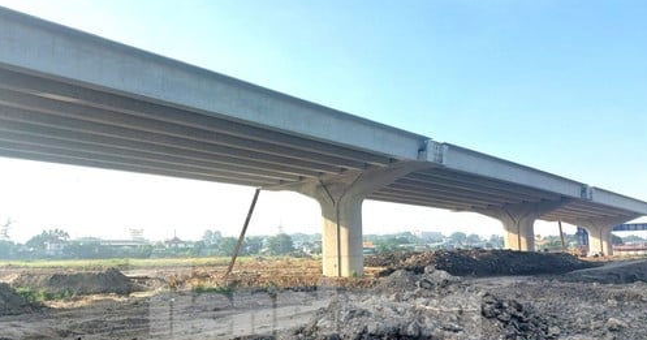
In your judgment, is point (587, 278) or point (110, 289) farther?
point (587, 278)

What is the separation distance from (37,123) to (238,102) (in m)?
7.07

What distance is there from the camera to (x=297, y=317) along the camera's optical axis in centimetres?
1670

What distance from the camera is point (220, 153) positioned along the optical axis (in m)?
26.1

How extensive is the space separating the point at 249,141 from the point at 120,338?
505 inches

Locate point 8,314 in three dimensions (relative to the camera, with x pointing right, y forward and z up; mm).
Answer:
(-9552, 16991, -4381)

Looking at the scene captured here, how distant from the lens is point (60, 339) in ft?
42.6

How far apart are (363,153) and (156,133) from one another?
34.6 ft

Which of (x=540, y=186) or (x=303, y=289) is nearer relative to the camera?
(x=303, y=289)

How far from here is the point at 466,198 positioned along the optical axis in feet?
168

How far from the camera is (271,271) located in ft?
127

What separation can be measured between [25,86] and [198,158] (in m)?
12.1

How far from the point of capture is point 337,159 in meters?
29.8

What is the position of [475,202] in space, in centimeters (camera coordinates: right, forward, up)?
(1477, 5563, -315)

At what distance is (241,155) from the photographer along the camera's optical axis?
27.0 m

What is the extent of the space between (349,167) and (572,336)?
68.1 ft

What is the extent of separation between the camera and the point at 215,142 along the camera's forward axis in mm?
23523

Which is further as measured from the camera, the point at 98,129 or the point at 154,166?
the point at 154,166

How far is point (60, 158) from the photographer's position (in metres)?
26.8

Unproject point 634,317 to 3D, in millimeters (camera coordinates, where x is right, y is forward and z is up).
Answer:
(7519, 14038, -3555)

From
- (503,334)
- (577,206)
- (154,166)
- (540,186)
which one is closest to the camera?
(503,334)

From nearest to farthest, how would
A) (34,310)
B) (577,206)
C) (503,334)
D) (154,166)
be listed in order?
(503,334), (34,310), (154,166), (577,206)

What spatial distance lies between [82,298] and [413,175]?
807 inches
